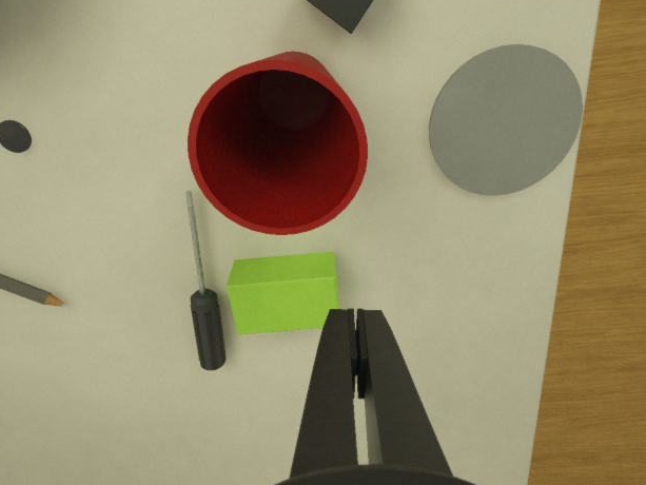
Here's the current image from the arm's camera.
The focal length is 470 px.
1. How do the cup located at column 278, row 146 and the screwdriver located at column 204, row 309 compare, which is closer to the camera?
the cup
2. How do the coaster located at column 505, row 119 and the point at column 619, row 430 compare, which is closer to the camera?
the coaster located at column 505, row 119
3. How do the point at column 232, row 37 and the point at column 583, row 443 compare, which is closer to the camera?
the point at column 232, row 37
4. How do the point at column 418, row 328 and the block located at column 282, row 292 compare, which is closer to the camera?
the block located at column 282, row 292
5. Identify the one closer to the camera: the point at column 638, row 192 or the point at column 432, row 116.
the point at column 432, row 116
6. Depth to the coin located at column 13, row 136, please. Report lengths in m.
about 0.279m
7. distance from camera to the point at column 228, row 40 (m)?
about 0.256m
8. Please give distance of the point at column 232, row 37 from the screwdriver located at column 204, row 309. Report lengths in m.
about 0.173m
